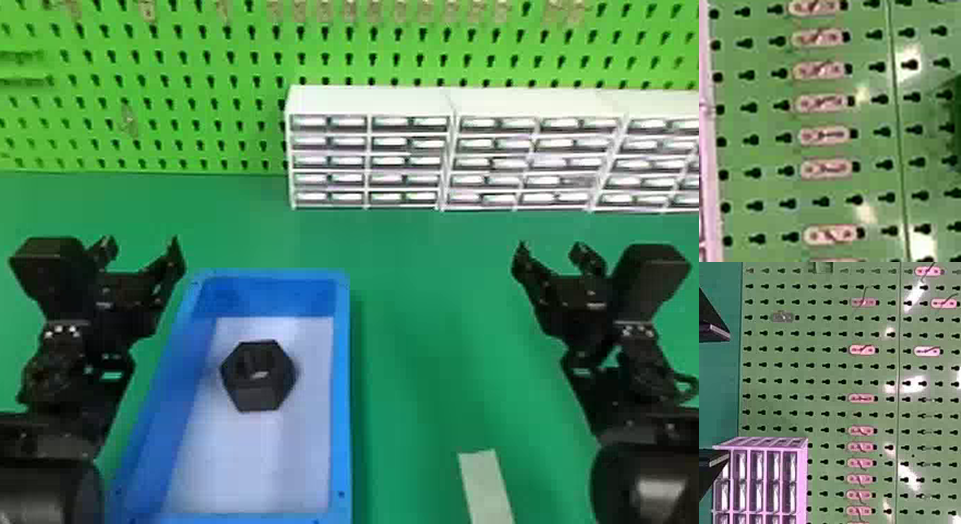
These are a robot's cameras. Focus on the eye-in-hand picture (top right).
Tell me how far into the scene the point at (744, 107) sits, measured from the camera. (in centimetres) around 71.0 cm
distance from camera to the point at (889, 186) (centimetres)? around 72.2 cm
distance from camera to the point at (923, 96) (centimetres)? around 73.6 cm
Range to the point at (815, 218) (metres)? around 0.703 m
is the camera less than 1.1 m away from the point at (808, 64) yes
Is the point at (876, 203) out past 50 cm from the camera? yes
